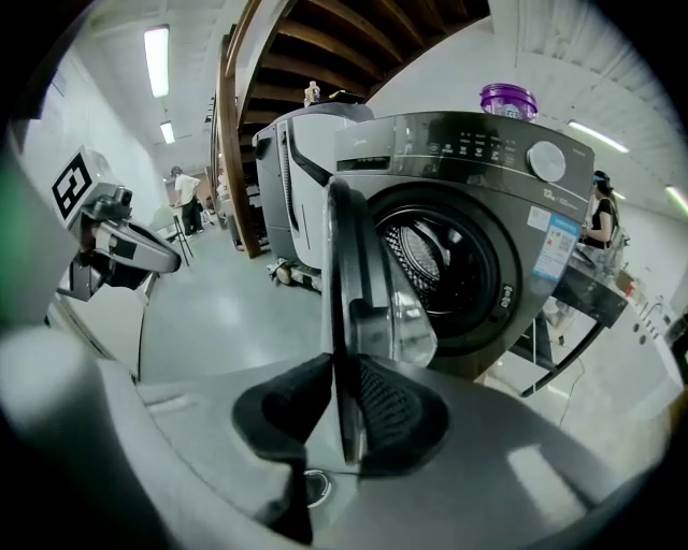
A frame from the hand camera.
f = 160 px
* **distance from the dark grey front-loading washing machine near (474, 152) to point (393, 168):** 16.3 centimeters
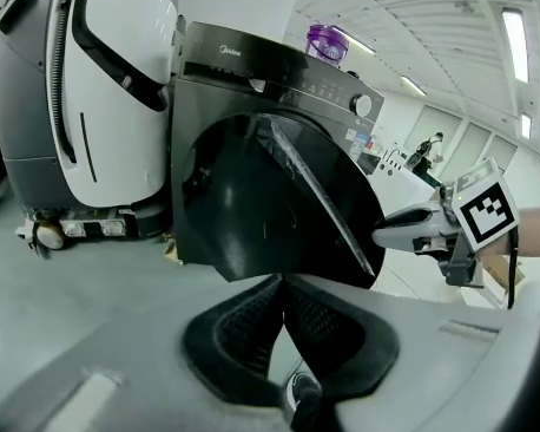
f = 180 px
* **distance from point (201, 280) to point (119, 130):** 63.8 centimeters
